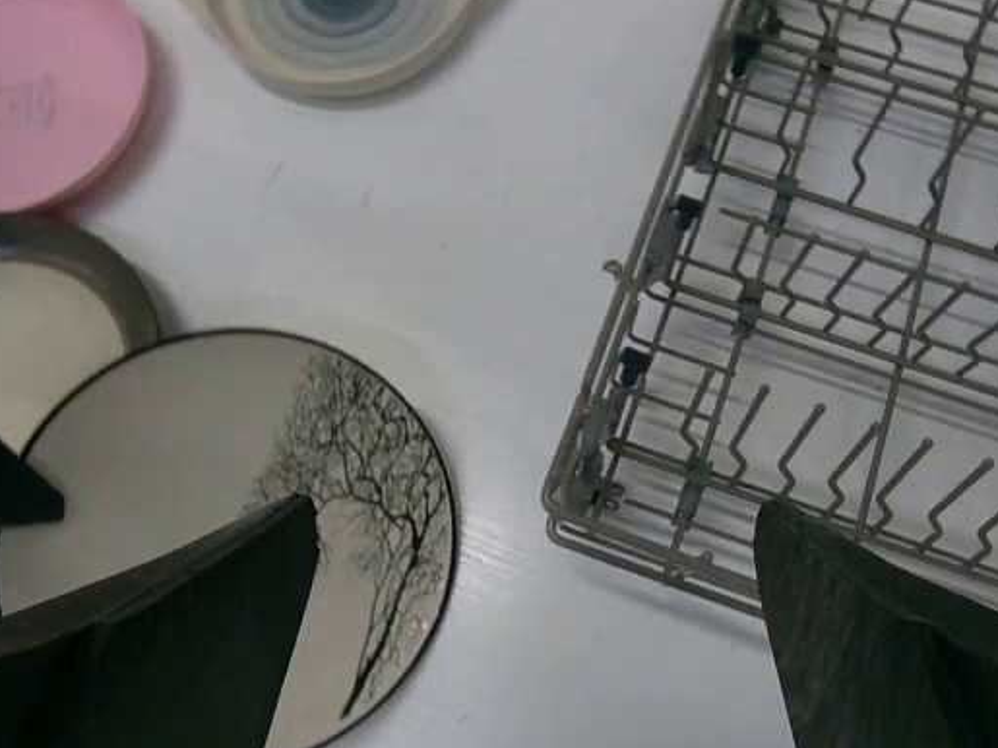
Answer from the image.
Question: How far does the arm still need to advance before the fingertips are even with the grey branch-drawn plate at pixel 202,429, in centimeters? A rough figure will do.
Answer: 16

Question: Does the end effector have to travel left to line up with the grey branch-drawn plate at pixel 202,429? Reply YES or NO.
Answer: YES.

